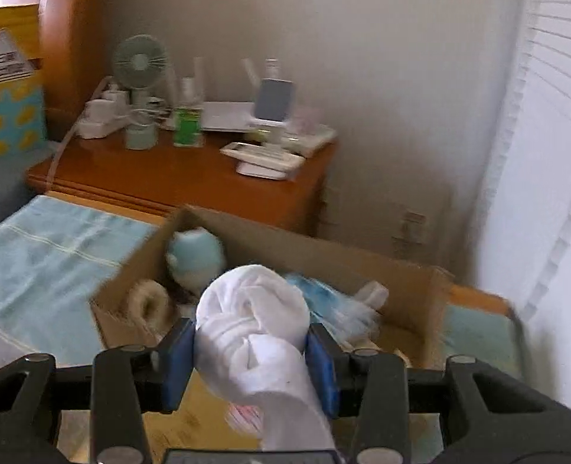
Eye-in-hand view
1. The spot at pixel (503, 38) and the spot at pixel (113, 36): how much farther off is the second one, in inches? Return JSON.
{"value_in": 8.5}
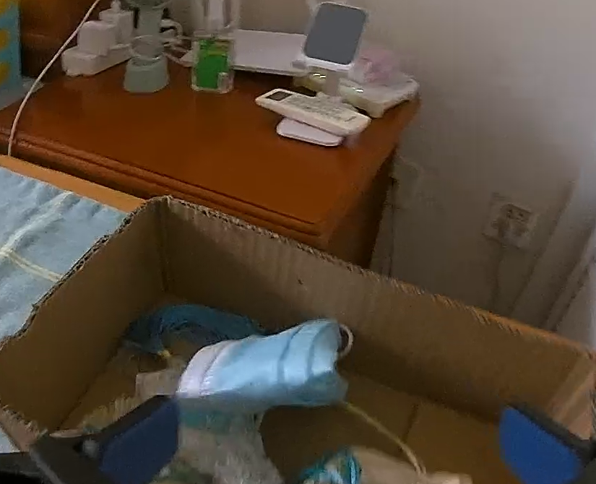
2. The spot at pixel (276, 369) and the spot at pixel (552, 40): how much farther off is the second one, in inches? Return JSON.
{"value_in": 18.4}
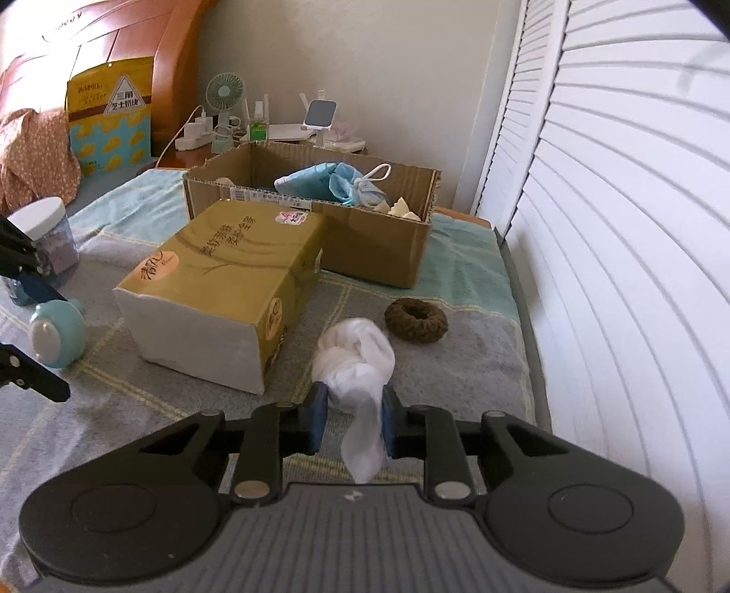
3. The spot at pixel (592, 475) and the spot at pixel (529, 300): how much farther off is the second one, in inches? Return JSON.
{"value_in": 9.8}
